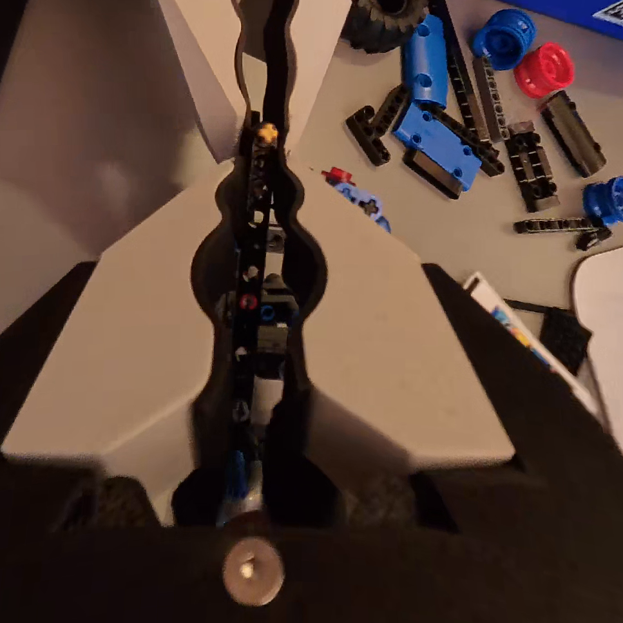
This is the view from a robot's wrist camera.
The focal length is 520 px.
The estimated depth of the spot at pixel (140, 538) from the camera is 6 cm.
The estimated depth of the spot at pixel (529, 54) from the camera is 32 cm.
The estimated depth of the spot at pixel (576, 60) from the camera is 36 cm.
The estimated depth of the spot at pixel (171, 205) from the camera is 11 cm.
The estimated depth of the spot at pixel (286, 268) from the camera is 11 cm.
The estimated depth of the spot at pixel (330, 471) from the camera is 8 cm.
